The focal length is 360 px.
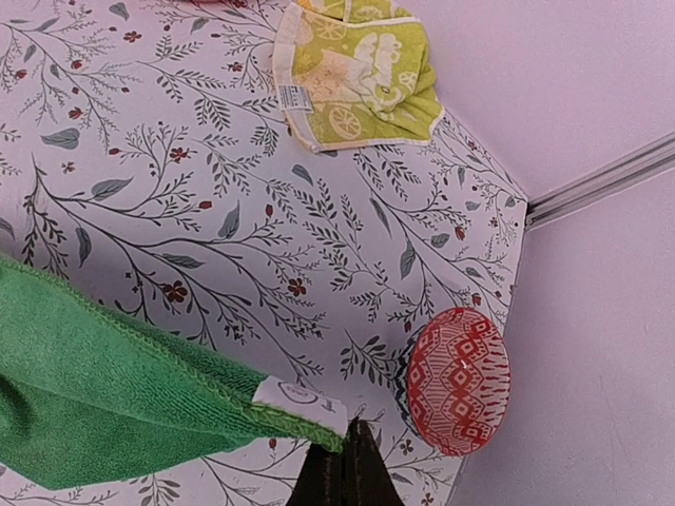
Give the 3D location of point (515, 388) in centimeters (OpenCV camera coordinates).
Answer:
(20.0, 15.7, 35.6)

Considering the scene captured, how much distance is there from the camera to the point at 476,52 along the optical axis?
38.1 centimetres

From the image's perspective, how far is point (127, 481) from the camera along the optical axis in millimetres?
169

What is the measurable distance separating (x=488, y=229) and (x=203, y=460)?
0.38 meters

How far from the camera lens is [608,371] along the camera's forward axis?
0.886 ft

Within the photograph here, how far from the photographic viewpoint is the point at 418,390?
283mm

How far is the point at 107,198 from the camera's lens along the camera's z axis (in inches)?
8.48

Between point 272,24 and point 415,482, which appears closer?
point 415,482

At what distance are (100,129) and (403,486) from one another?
381mm

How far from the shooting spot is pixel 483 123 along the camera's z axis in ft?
1.49

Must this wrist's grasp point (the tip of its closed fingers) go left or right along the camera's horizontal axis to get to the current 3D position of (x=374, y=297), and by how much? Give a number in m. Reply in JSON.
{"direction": "right", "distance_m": 0.028}

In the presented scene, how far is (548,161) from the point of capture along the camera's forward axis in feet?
1.47

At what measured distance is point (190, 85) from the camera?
271 mm

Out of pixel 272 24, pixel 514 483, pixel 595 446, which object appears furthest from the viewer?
pixel 272 24

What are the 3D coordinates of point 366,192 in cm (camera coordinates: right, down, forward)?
(2.5, -5.4, 32.9)

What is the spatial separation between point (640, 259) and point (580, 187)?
0.547 ft

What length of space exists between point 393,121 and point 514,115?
19.4cm

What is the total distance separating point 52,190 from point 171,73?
14.4 centimetres

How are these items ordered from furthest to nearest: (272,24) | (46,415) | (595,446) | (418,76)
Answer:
(418,76), (272,24), (595,446), (46,415)

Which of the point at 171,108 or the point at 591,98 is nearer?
the point at 171,108

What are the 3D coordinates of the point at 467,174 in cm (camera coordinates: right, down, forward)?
(15.8, -9.4, 41.8)

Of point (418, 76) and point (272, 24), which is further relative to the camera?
point (418, 76)

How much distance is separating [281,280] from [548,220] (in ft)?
1.43

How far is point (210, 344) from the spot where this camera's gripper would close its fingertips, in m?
0.16

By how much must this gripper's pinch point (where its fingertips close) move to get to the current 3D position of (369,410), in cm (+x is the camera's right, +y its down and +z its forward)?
(2.3, 7.5, 17.3)

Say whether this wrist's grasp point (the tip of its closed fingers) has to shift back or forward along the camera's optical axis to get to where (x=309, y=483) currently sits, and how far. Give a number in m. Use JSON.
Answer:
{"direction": "back", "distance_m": 0.031}

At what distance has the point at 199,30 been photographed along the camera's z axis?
29.2 centimetres
